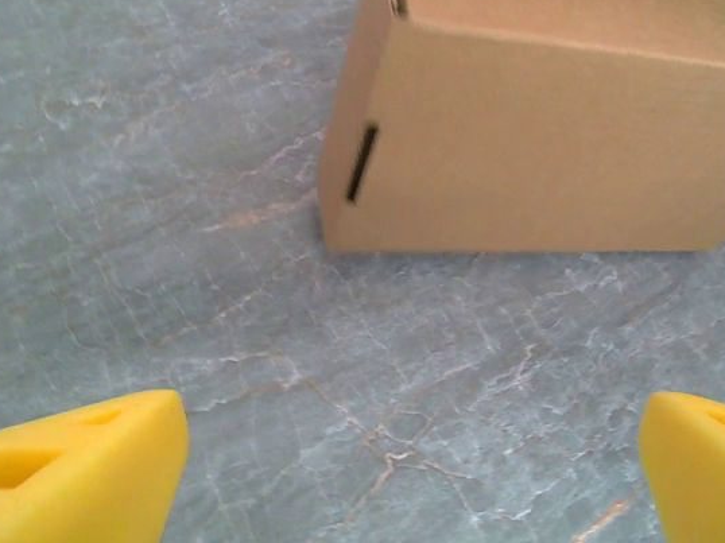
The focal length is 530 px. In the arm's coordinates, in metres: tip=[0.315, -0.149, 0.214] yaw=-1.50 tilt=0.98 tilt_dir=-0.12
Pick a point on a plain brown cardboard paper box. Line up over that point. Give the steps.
Plain brown cardboard paper box: pixel (551, 92)
Spot straight below the gripper: (312, 476)
Offset right in the picture ≈ 0.073 m
Offset up in the picture ≈ 0.134 m
Picture right, in the arm's axes = (cos(yaw), sin(yaw)) = (cos(-1.50), sin(-1.50)) = (0.071, -0.997)
Picture up, in the arm's axes = (-sin(yaw), cos(yaw)) = (0.997, 0.071)
Move = offset right × picture right + offset up × picture up = 0.073 × (0.071, -0.997) + 0.134 × (0.997, 0.071) = (0.139, -0.063) m
Target = tip + move = (0.315, -0.149) + (0.139, -0.063) = (0.454, -0.212) m
Distance to move = √(0.139² + (-0.063)²) = 0.153 m
Lined up already (within 0.02 m)? 0.153 ≥ 0.02, so no
